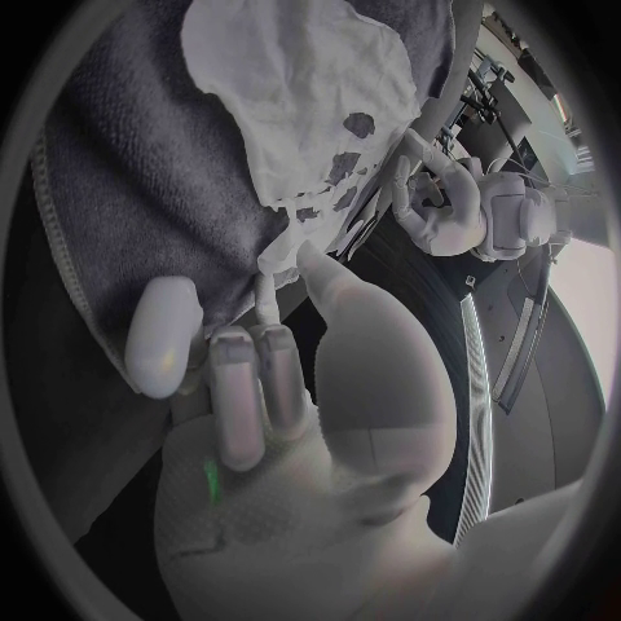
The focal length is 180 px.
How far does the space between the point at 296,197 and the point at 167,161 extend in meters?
0.09

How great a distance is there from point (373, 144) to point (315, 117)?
10.7 cm

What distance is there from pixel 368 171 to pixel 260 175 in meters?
0.17

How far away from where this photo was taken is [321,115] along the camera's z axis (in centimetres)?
7.6

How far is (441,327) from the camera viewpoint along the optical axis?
1.32 meters

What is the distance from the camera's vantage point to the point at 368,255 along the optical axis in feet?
4.27

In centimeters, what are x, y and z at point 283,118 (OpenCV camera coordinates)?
(-1.0, -7.2, 6.3)

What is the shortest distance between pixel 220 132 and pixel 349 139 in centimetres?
10.7

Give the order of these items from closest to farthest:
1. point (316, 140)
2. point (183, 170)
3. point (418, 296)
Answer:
1. point (183, 170)
2. point (316, 140)
3. point (418, 296)

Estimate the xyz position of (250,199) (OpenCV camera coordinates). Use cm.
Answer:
(-3.0, -4.9, 8.7)

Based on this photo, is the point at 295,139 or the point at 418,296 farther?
the point at 418,296

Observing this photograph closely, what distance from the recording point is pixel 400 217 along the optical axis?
0.22m

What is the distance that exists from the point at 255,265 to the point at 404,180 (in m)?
0.23

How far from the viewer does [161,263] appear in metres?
0.06

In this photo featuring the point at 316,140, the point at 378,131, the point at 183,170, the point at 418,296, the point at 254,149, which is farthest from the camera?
the point at 418,296

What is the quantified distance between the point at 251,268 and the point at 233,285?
0.71 inches

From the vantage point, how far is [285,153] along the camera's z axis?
8.0 centimetres

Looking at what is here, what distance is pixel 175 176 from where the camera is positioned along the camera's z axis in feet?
0.14

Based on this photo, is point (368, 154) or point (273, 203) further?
point (368, 154)

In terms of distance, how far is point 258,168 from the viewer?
0.07m

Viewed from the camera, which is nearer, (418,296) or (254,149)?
(254,149)

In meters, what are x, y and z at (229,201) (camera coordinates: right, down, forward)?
(-0.037, -0.043, 0.075)

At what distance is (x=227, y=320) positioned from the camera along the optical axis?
15.8cm
